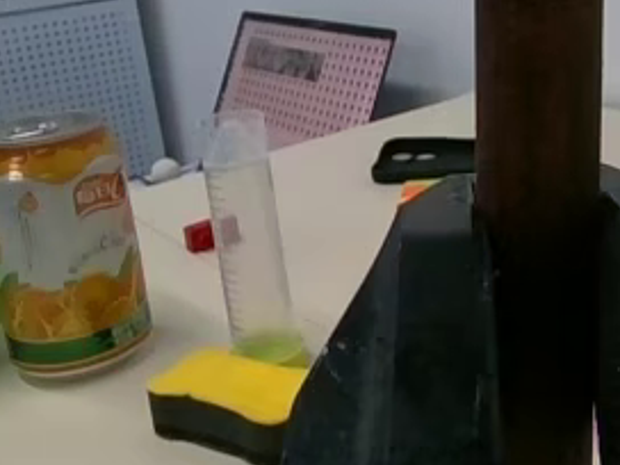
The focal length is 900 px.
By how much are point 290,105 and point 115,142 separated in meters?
0.645

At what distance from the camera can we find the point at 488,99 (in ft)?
0.264

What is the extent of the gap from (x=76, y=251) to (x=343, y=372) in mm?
372

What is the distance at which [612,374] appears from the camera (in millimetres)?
74

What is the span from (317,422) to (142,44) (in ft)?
5.006

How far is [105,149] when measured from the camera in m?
0.435

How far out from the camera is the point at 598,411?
0.077 meters

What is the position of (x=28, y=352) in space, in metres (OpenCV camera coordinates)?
(-0.127, 0.053, 0.438)

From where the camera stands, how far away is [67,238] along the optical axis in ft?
1.389

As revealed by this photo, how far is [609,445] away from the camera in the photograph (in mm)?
73

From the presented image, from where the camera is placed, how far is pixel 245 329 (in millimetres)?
415

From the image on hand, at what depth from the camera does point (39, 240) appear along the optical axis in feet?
1.383

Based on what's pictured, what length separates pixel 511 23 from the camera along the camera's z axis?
0.077 metres

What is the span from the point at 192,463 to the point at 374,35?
0.670 m

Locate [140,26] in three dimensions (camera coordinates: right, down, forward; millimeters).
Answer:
(-284, -353, 1529)

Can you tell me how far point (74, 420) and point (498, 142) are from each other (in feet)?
1.204

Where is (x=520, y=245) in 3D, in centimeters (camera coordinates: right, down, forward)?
(2.0, 0.1, 8.3)

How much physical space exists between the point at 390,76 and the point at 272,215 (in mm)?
639
